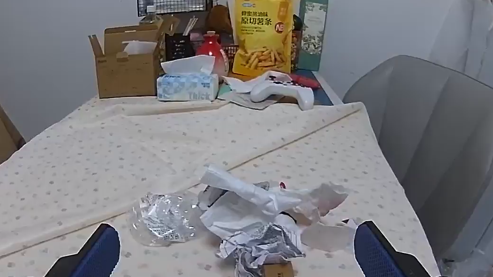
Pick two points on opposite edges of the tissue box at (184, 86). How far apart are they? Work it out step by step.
Real span ≈ 14.7 cm
Endpoints: (156, 86), (218, 86)
Apparent span = 218 − 156 = 62 px
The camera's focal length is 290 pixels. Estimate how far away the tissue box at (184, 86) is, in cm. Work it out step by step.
Distance from the camera = focal length × real span / apparent span = 290 × 14.7 / 62 = 68.8 cm
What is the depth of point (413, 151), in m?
0.657
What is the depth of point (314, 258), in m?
0.291
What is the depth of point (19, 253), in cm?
25.7
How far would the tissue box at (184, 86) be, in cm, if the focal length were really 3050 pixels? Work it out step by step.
Distance from the camera = focal length × real span / apparent span = 3050 × 14.7 / 62 = 723.1 cm
